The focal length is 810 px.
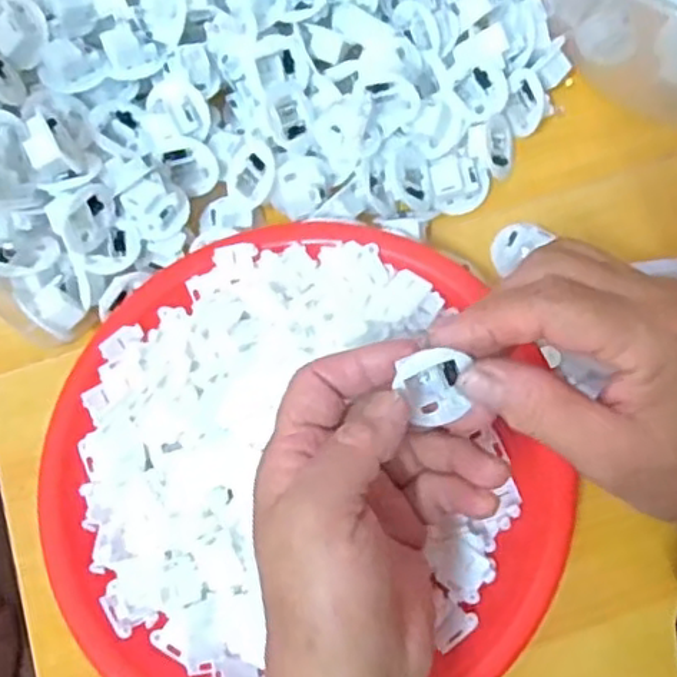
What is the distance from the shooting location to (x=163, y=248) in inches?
15.71

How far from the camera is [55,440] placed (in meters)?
0.368

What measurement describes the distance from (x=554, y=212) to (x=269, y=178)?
0.145 m

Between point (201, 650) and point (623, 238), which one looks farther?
point (623, 238)

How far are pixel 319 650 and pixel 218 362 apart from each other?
16.0cm

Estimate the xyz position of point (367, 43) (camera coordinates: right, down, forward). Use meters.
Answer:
(0.015, -0.149, 0.415)

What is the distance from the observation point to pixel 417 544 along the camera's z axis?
1.033 feet

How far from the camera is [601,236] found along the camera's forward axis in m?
0.409

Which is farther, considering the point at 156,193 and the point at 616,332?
the point at 156,193

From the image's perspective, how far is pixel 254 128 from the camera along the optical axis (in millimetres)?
413

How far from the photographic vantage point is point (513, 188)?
1.368ft

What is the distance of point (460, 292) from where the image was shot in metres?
0.370

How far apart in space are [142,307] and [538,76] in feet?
0.754

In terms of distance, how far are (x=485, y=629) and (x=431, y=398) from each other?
108mm

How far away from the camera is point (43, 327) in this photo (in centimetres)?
37.4

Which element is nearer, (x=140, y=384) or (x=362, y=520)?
(x=362, y=520)

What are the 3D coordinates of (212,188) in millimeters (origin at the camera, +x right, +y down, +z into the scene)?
(-64, -76, 417)

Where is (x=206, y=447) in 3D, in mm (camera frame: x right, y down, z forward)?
(-60, 50, 370)

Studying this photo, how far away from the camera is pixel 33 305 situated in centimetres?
37.3

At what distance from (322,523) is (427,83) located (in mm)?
264

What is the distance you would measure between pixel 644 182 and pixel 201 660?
1.031 ft

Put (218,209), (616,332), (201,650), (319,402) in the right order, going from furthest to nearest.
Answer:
(218,209) → (201,650) → (319,402) → (616,332)

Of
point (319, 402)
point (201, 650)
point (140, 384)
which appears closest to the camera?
point (319, 402)
